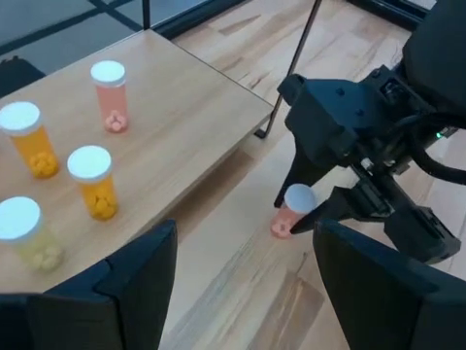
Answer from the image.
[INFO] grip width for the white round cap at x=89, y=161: 2.6 cm
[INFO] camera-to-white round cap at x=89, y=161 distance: 19.8 cm
